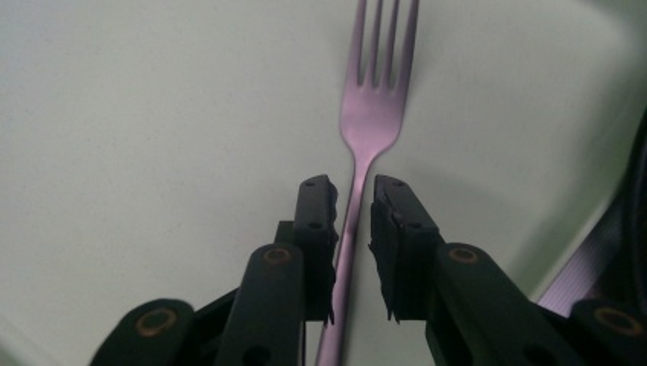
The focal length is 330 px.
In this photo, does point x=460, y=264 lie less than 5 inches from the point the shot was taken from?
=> Yes
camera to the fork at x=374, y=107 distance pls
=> Roughly 5.1 inches
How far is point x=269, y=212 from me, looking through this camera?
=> Roughly 5.5 inches
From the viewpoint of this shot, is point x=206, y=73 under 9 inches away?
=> Yes
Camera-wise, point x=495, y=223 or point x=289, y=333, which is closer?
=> Point x=289, y=333
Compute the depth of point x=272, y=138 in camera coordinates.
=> Roughly 5.5 inches
